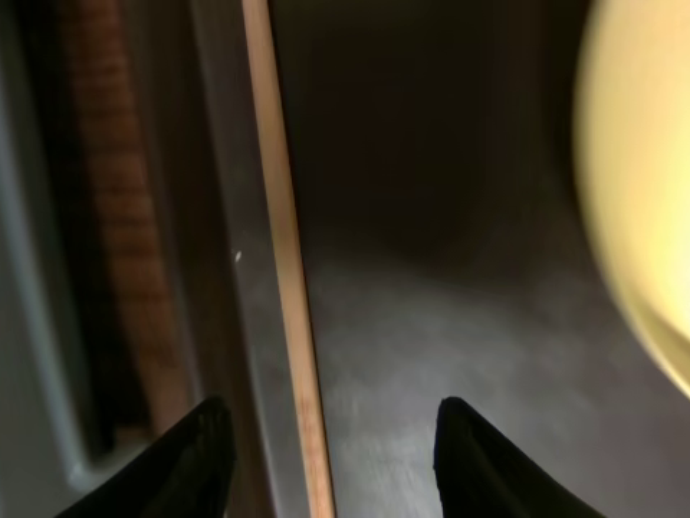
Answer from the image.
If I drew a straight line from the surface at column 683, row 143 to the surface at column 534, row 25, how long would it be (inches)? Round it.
2 in
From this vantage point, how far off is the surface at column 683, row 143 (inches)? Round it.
5 in
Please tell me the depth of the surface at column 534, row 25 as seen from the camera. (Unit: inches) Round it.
5 in
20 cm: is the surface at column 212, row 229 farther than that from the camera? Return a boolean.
False
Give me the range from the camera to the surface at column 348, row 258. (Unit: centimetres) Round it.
14 cm
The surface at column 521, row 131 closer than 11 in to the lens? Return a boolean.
True
